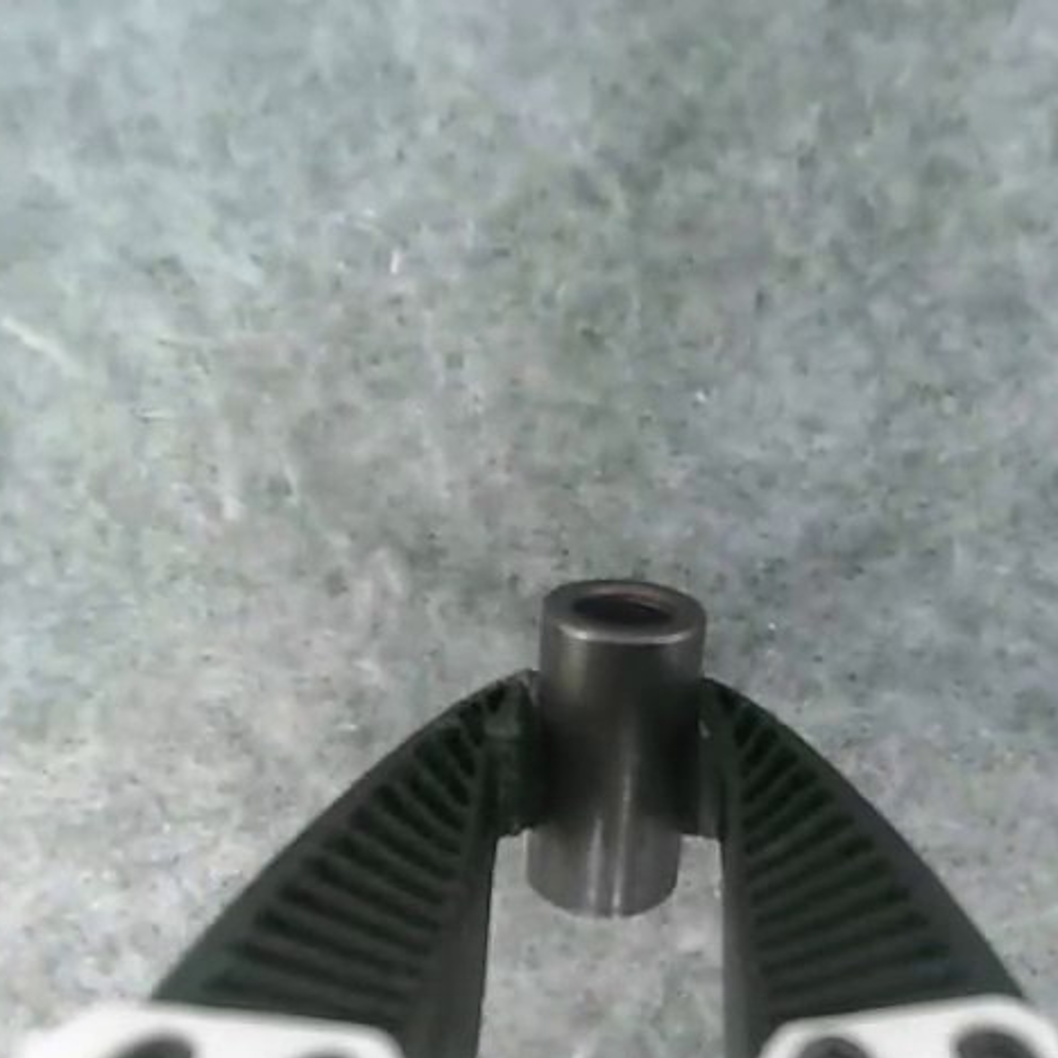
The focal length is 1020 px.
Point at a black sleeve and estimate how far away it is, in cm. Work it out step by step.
Location: (617, 782)
Endpoints: (619, 581), (619, 914)
Size in pixels = 914 - 581 = 333 px
Physical size ≈ 3.8 cm
Depth = focal length × physical size / size in pixels = 1020 × 3.8 / 333 = 11.6 cm
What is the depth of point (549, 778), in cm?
11.6
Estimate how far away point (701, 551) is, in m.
0.129
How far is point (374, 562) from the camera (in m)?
0.132
